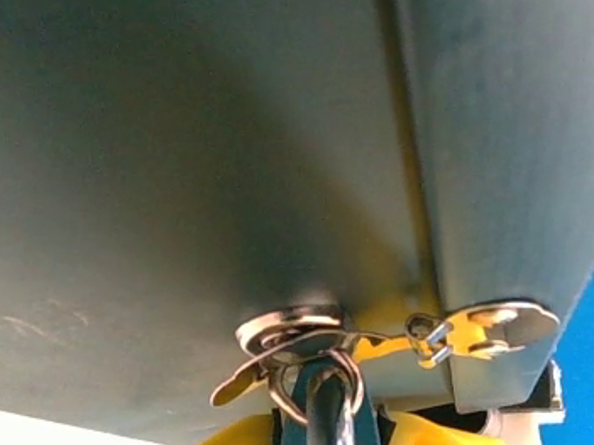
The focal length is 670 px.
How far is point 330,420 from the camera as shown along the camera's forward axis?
64 millimetres

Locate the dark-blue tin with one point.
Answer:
(121,98)

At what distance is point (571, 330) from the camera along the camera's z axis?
0.65 meters

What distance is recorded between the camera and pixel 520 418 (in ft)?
0.65

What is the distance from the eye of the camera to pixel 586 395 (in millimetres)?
633

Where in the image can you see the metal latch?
(501, 324)

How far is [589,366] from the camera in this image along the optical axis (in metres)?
0.64

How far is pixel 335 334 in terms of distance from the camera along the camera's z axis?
0.08 m
